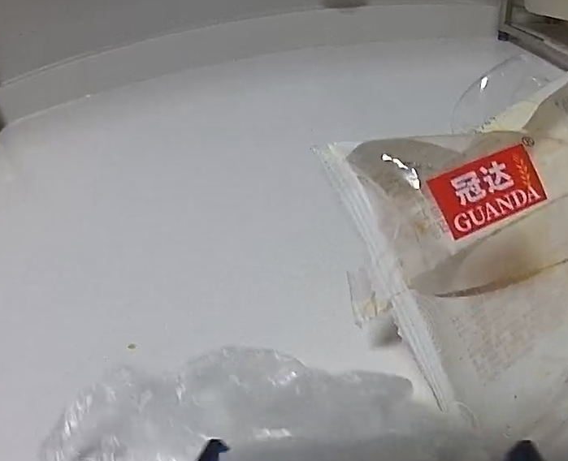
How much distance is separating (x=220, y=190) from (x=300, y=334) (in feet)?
0.381

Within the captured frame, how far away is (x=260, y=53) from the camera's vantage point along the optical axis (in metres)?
0.474

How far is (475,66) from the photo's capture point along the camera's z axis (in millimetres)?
420

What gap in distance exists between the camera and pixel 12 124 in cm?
43.6

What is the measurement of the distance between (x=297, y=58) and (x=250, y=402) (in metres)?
0.371

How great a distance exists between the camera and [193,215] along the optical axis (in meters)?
0.256

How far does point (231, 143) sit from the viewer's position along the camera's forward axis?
31.8 cm

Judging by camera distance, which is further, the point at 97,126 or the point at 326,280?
the point at 97,126

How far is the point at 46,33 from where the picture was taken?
16.30 inches

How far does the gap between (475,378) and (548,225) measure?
60mm

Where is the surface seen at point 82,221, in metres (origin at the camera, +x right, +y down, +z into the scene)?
(-0.115, -0.009, 0.267)

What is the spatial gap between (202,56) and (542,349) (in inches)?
16.35

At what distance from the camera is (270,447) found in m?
0.134

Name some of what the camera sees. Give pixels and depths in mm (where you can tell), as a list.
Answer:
- white countertop [85,231]: 258 mm
- clear Guanda bread wrapper [492,273]
- crumpled clear plastic bag [175,418]

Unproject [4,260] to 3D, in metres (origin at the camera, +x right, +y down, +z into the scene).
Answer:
(-0.159, 0.010, 0.251)

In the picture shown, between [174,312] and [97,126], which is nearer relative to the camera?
[174,312]

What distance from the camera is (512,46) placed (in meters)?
0.477

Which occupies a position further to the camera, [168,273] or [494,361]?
[168,273]
